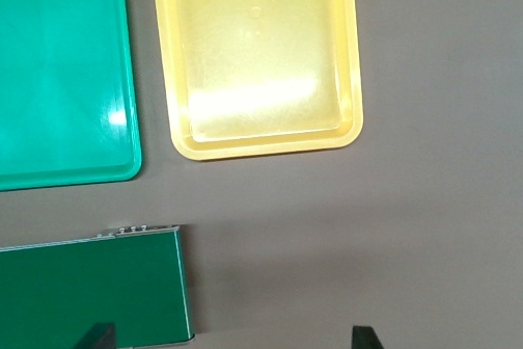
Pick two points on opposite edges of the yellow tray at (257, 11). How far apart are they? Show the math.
Physical size ≈ 26.5 cm
Opposite edges: (162, 50), (356, 35)
Size in the image = √((356 − 162)² + (50 − 35)²) = 195 px
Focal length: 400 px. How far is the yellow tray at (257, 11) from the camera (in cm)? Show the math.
Depth = focal length × physical size ÷ size in the image = 400 × 26.5 ÷ 195 = 54.4 cm
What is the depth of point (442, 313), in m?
0.608
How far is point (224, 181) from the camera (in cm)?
58.4
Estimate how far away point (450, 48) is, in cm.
56.9
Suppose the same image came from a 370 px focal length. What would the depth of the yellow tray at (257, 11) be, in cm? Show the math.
Depth = focal length × physical size ÷ size in the image = 370 × 26.5 ÷ 195 = 50.3 cm
